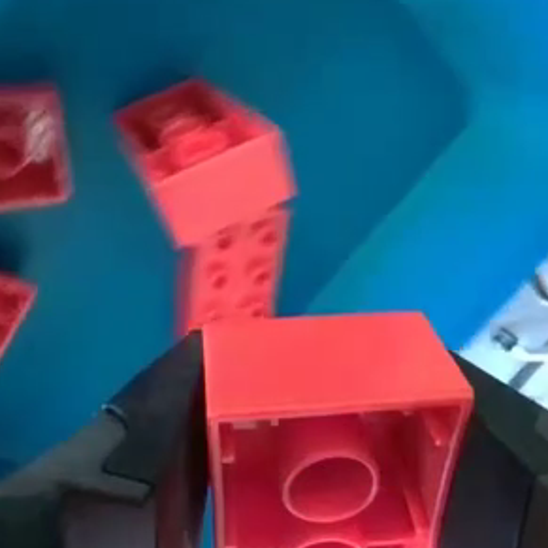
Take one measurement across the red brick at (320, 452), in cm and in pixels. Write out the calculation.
True span: about 3.2 cm
Opposite edges: (206, 452), (458, 452)
Span in the image = 458 - 206 = 252 px
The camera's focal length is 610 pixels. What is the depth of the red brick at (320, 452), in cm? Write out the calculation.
Depth = focal length * true span / span in the image = 610 * 3.2 / 252 = 7.7 cm
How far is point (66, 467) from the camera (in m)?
0.060
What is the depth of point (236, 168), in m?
0.153
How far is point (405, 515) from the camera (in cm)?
8.5
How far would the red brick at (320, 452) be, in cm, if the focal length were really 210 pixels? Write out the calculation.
Depth = focal length * true span / span in the image = 210 * 3.2 / 252 = 2.7 cm
